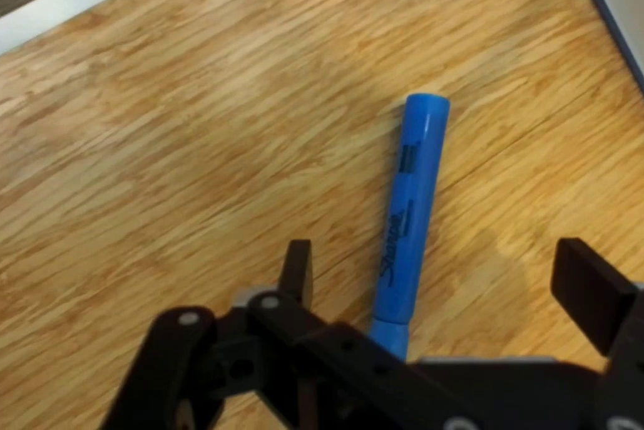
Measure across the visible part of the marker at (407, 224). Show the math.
Actual span ~ 1.6 cm
Opposite edges: (386, 221), (427, 228)
Span in the image = sqrt((427 - 386)**2 + (228 - 221)**2) = 42 px
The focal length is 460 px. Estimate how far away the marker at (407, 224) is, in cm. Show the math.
Depth = focal length * actual span / span in the image = 460 * 1.6 / 42 = 17.5 cm
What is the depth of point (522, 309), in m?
0.203
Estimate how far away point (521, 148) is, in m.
0.206
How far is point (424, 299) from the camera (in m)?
0.197
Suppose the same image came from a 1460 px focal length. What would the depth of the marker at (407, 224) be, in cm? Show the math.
Depth = focal length * actual span / span in the image = 1460 * 1.6 / 42 = 55.6 cm
